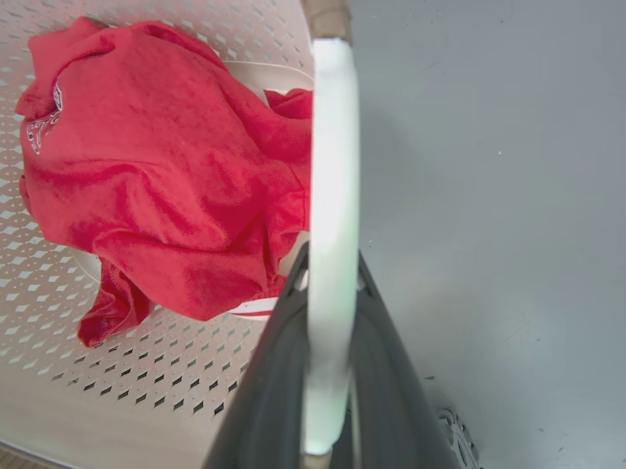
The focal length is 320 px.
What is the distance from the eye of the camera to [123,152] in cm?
17.0

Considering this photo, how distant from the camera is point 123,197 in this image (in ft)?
0.597

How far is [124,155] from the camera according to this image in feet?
0.560

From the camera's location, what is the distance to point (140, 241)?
183mm

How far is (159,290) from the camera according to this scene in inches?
7.12

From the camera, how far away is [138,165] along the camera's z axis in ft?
0.570

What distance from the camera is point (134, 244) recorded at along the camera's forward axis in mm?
183

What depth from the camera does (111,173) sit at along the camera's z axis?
179 millimetres

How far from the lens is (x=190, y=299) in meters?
0.180
